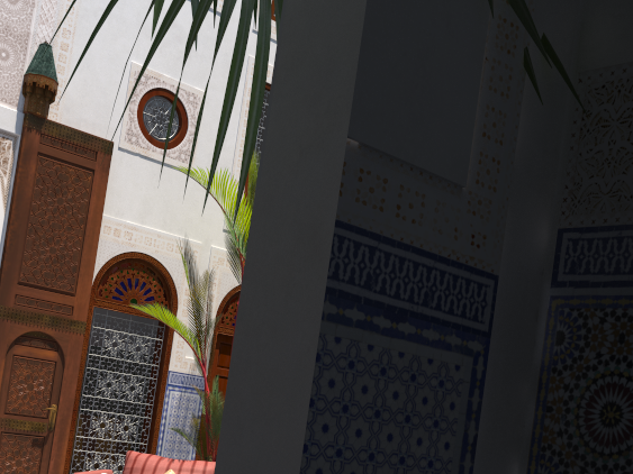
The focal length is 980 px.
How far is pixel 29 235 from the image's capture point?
5870mm

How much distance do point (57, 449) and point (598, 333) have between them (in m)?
4.95

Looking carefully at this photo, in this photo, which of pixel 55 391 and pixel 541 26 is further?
pixel 55 391

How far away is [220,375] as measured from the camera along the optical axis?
22.4 ft

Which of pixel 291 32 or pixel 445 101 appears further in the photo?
pixel 445 101

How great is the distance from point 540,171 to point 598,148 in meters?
0.10

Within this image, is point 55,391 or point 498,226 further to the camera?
point 55,391

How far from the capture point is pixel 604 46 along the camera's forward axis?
1617 mm

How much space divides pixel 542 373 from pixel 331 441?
1.49 feet

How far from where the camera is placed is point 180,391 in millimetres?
6555

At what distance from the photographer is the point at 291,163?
3.76 ft

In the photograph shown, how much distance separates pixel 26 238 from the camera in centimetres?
585

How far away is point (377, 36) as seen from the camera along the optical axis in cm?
133

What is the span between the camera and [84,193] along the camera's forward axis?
20.1 feet

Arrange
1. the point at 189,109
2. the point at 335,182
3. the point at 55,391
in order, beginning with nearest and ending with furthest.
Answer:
1. the point at 335,182
2. the point at 55,391
3. the point at 189,109

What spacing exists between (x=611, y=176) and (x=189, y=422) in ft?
17.7

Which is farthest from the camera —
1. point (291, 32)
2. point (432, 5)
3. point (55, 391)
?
point (55, 391)

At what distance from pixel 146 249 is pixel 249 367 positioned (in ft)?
17.8

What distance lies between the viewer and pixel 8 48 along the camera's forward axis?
5.94m

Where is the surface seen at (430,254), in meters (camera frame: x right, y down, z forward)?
(0.16, 0.03, 1.39)

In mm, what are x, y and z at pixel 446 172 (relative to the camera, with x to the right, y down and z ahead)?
(183, -89, 1407)

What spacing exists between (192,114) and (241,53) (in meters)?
4.70

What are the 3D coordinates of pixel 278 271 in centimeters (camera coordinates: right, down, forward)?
(-4, 4, 112)
